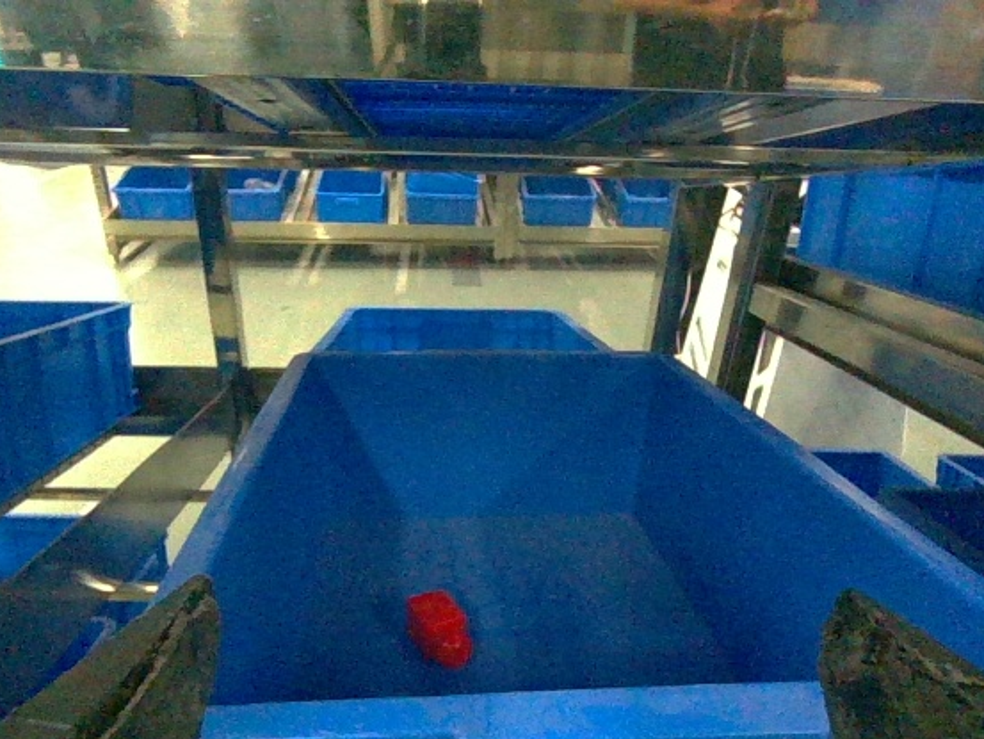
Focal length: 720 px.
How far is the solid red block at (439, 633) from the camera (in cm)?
52.1
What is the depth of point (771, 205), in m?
0.953
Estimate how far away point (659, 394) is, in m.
0.672
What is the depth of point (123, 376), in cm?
104.8
